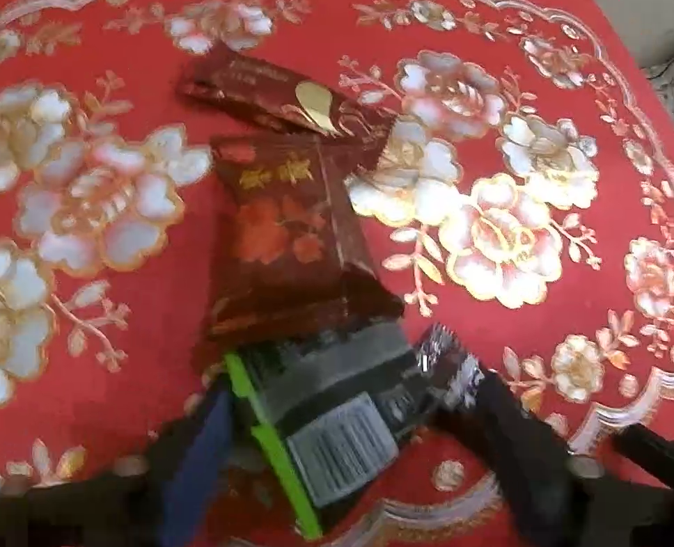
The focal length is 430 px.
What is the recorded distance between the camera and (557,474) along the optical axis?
0.069 meters

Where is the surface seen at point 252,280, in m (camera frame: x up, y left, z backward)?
(-0.002, 0.020, -0.100)

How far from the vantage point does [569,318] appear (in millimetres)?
163

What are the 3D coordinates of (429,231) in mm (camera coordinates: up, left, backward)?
(16, -35, -158)

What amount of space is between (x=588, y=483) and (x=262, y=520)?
0.093 meters

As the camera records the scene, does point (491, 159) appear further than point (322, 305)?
Yes

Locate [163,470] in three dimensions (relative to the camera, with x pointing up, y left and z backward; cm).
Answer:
(-3.9, 3.5, -7.4)

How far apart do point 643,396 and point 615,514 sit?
143 millimetres

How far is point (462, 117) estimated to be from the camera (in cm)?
18.3

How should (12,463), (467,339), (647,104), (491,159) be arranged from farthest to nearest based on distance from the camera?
1. (647,104)
2. (491,159)
3. (467,339)
4. (12,463)

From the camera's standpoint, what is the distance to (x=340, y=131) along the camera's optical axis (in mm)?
148

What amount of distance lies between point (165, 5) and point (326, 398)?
191 millimetres

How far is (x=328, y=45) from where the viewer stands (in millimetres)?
178

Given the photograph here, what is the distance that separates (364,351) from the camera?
0.348ft

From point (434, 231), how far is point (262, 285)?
0.082m

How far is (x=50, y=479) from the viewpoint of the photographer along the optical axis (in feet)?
0.329

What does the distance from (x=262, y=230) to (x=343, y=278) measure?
0.077ft

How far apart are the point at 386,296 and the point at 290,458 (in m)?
0.048

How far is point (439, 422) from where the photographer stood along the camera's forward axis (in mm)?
135

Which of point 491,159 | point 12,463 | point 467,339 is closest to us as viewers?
point 12,463

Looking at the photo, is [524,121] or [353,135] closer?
[353,135]

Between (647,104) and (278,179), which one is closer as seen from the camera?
(278,179)

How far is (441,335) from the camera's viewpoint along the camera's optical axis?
0.136 meters
